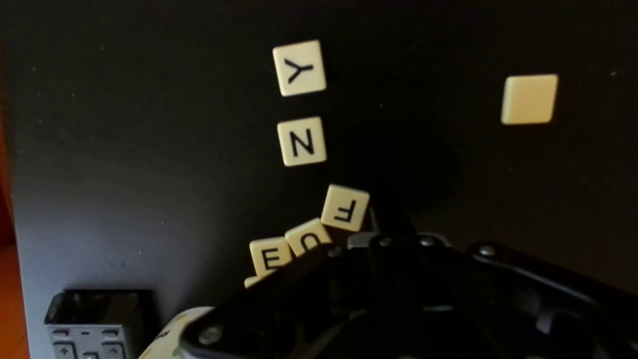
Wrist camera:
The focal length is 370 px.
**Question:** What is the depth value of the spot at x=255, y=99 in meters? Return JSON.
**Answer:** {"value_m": 0.155}

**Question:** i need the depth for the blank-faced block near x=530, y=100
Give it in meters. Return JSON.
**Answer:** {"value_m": 0.150}

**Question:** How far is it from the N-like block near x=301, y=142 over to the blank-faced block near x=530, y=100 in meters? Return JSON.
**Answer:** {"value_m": 0.096}

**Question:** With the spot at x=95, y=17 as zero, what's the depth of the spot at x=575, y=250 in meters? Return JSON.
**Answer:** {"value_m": 0.027}

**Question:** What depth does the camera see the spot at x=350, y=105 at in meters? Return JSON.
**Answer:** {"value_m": 0.155}

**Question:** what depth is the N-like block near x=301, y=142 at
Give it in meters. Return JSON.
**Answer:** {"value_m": 0.160}

